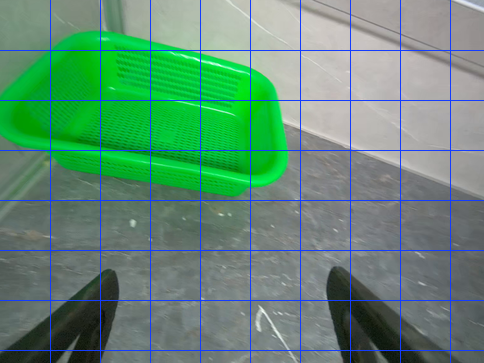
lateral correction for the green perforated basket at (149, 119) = Left
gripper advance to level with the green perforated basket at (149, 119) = 0.344m
